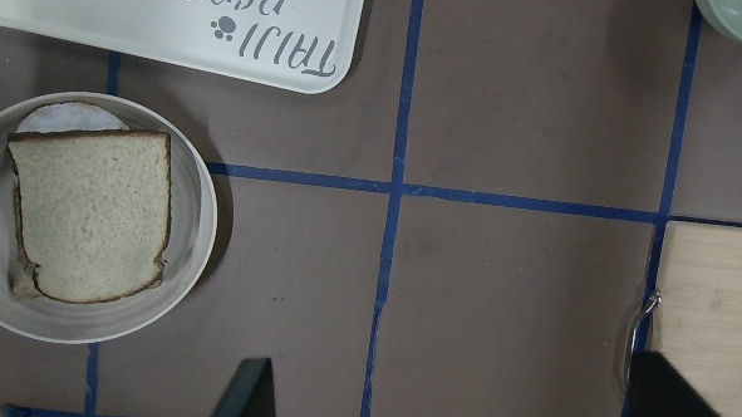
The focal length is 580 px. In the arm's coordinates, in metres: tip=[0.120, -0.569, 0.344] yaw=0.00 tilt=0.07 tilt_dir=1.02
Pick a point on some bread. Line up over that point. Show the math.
Bread: pixel (93, 191)
Where the gripper would land: (405, 203)
Gap right in the picture ≈ -0.251 m
Gap up in the picture ≈ 0.021 m
Picture right, in the arm's axes = (cos(yaw), sin(yaw)) = (cos(0.00), sin(0.00)) = (1.000, 0.000)
Picture up, in the arm's axes = (-sin(yaw), cos(yaw)) = (0.000, 1.000)
Move = gap right × picture right + gap up × picture up = -0.251 × (1.000, 0.000) + 0.021 × (0.000, 1.000) = (-0.251, 0.021) m
Target = tip + move = (0.120, -0.569) + (-0.251, 0.021) = (-0.131, -0.548) m
Distance to move = √((-0.251)² + 0.021²) = 0.252 m
Lined up before the move (within 0.02 m)? 0.252 ≥ 0.02, so no
